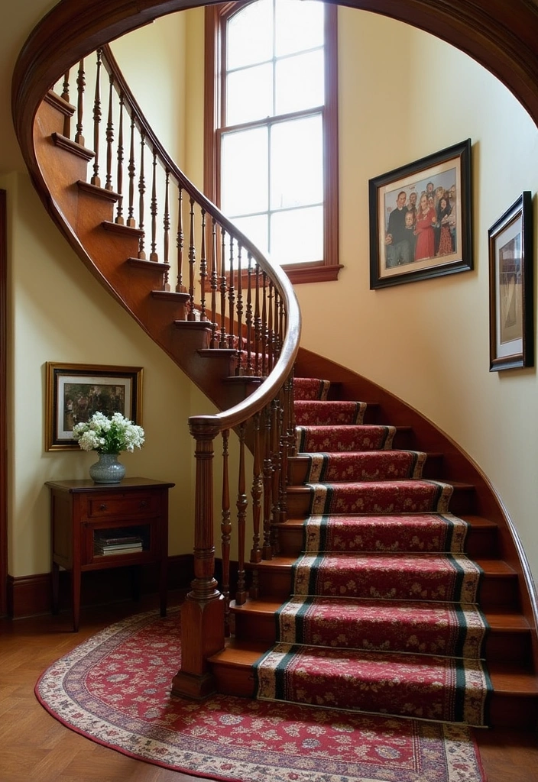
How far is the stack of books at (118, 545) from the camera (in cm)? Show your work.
Opposite edges: (93, 548), (142, 544)
Physical size ≈ 28.2 cm
Apparent size = sqrt((142 - 93)^2 + (548 - 544)^2) = 49 px
Focal length ≈ 650 px
Distance from the camera = focal length * physical size / apparent size = 650 * 28.2 / 49 = 374.1 cm
